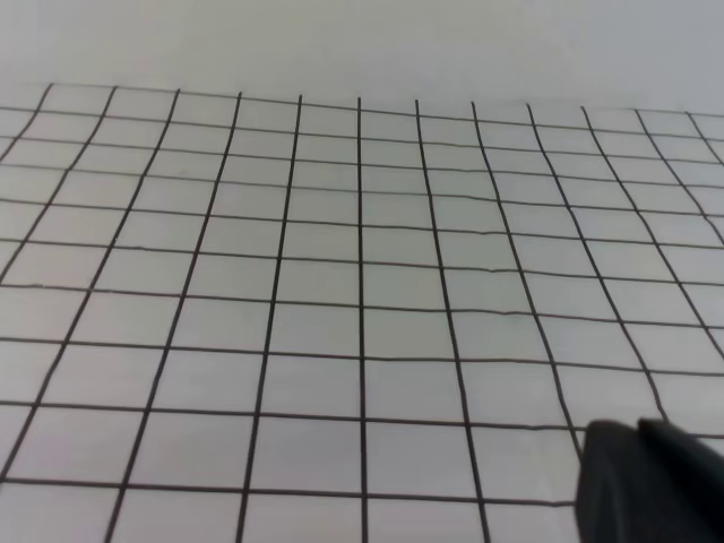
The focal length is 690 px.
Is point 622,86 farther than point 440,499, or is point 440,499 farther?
point 622,86

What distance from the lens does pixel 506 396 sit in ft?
1.080

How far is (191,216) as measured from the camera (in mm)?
411

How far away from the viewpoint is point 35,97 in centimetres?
49.7

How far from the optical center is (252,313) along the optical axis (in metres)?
0.354

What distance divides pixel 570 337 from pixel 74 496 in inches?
9.88

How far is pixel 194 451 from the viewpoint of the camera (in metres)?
0.286

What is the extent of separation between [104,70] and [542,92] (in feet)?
1.095

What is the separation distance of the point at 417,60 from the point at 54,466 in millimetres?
382

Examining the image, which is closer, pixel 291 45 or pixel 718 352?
pixel 718 352

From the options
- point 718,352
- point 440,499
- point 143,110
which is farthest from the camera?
point 143,110

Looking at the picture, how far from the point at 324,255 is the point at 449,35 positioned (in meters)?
0.217

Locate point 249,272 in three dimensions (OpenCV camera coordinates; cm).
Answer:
(-5.5, -1.1, 37.8)

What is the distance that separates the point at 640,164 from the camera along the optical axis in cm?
53.0

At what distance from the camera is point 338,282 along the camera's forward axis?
38.1 cm

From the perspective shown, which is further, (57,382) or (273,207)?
(273,207)

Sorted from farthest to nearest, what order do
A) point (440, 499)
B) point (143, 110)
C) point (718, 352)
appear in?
1. point (143, 110)
2. point (718, 352)
3. point (440, 499)

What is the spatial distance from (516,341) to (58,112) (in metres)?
0.351

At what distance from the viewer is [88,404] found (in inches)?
11.72

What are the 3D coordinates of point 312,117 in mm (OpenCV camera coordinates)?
(-28, -133, 524)

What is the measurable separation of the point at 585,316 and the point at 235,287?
0.192 m

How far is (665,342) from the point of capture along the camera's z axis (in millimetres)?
372

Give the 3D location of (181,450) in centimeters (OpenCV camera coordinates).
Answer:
(-6.9, 6.6, 28.5)
